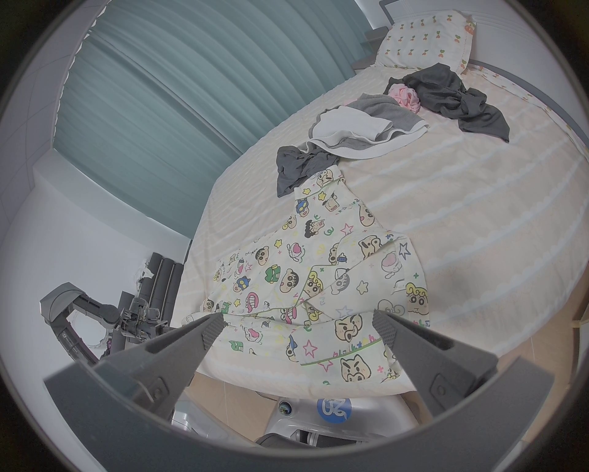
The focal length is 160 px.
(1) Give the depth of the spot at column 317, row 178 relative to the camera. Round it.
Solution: 16 in
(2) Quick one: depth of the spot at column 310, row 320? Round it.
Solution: 10 in
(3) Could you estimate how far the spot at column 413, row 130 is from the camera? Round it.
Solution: 12 in
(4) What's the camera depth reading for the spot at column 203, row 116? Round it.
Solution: 43 in
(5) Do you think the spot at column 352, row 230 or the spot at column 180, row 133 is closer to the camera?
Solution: The spot at column 352, row 230
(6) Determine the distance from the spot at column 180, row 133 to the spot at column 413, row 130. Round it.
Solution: 71 in
